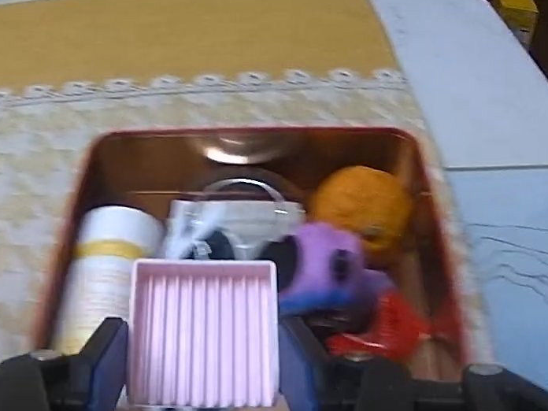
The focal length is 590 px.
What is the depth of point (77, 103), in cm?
45.3
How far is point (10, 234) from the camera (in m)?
0.37
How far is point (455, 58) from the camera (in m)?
0.46
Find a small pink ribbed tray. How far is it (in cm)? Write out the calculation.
Position in the image: (201, 319)
Opposite edges: (202, 407), (205, 261)
Apparent size = sqrt((205 - 202)^2 + (407 - 261)^2) = 146 px
Physical size ≈ 3.9 cm
Distance from the camera = focal length * physical size / apparent size = 590 * 3.9 / 146 = 15.8 cm
